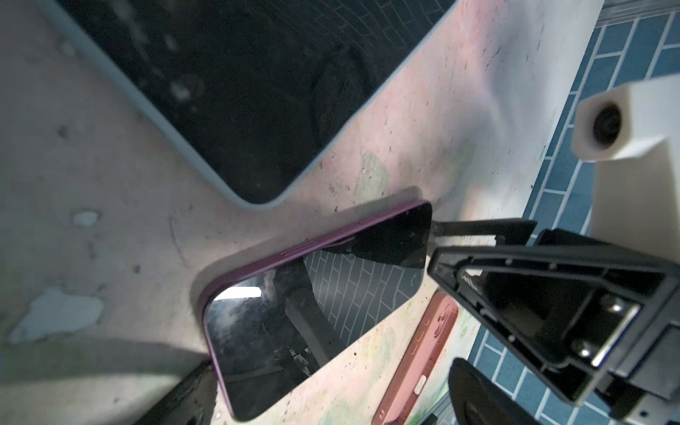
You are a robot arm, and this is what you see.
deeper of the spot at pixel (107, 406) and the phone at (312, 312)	The phone at (312, 312).
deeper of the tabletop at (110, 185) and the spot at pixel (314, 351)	The spot at pixel (314, 351).
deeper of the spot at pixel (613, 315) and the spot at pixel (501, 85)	The spot at pixel (501, 85).
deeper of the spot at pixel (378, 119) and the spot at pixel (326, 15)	The spot at pixel (378, 119).
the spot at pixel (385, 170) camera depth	13.5 cm.
